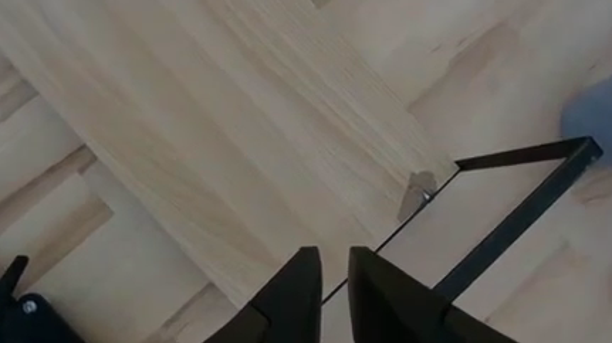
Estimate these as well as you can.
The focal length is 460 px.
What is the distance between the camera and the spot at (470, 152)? It's roughly 415 millimetres from the lens.
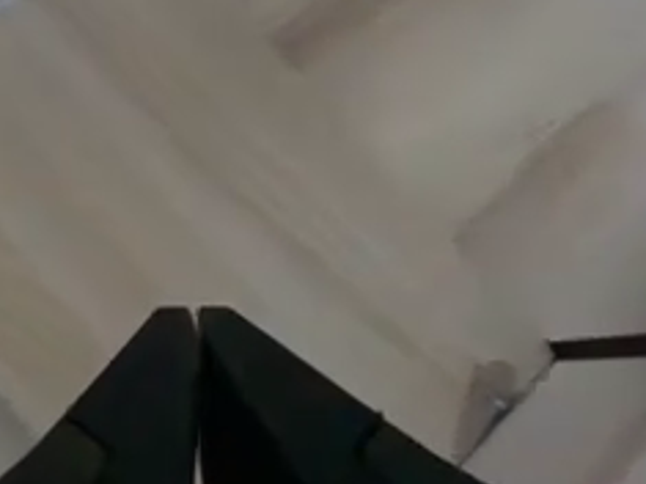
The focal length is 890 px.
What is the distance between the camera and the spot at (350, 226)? It's roughly 418 millimetres from the lens.
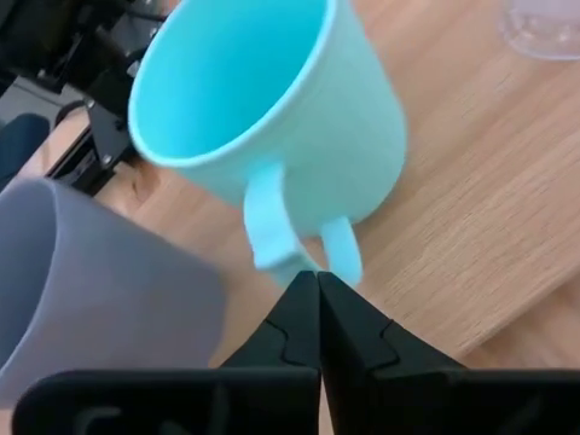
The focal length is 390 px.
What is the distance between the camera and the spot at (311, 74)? It's roughly 104 millimetres from the lens.
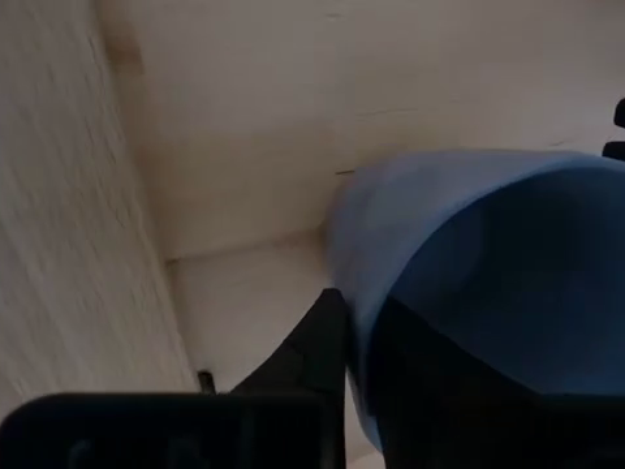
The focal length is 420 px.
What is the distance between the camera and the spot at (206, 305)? It's roughly 182 millimetres from the lens.
